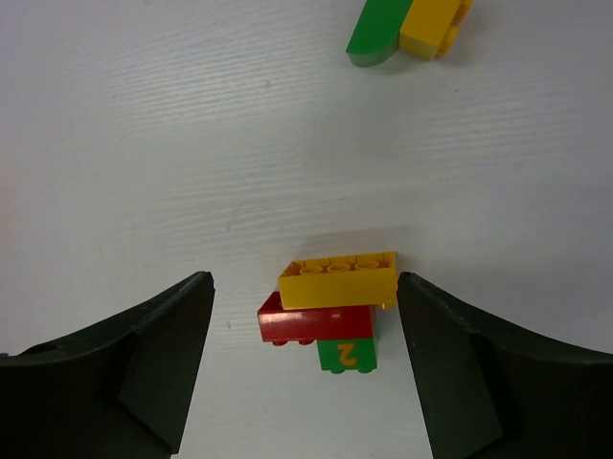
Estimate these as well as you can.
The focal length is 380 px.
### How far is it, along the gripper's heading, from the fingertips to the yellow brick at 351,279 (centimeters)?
2.6 centimeters

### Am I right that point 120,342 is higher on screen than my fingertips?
no

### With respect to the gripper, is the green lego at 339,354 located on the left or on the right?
right

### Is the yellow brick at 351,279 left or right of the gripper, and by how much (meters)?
right: 0.025 meters

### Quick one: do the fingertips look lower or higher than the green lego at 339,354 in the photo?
higher

